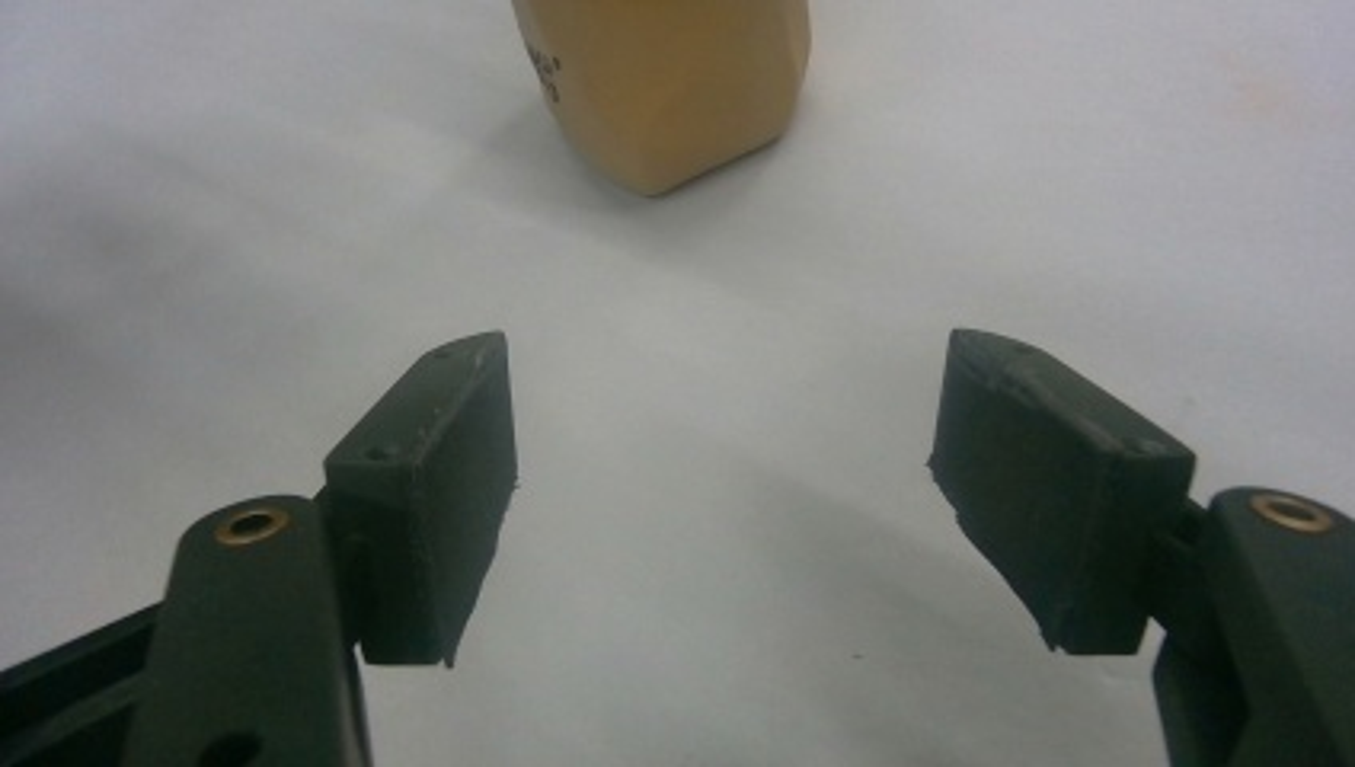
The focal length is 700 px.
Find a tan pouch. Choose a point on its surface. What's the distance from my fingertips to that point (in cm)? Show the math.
Where the fingertips would meet: at (731, 423), depth ≈ 11.2 cm
Tan pouch: at (669, 75), depth ≈ 15.7 cm
Forward = object depth − fingertip depth = 15.7 − 11.2 = 4.5 cm
Right of the fingertips ≈ -1.0 cm
Down from the fingertips ≈ -7.6 cm
Straight-line distance = √(forward² + right² + down²) = √(4.5² + (-1.0)² + (-7.6)²) = 8.9 cm
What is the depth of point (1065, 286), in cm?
15.4
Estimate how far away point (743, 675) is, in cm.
12.3
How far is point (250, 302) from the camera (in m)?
0.20
